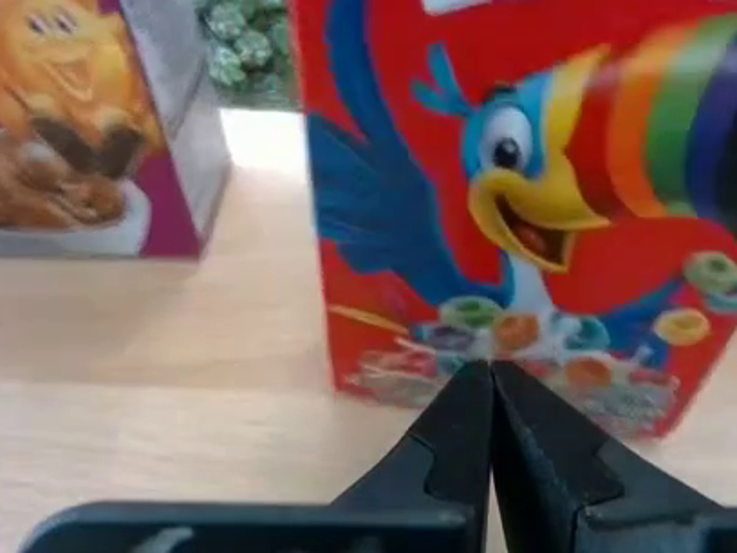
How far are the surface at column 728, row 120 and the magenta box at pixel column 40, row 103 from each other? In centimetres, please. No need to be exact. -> 12 centimetres
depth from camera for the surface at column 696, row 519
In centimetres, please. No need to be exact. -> 4 centimetres
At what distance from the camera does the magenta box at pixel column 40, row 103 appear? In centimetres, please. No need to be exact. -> 13 centimetres
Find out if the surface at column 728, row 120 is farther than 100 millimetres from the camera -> no
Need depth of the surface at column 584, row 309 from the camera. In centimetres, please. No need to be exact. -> 10 centimetres
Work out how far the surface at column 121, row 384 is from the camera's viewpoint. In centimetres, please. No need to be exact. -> 14 centimetres
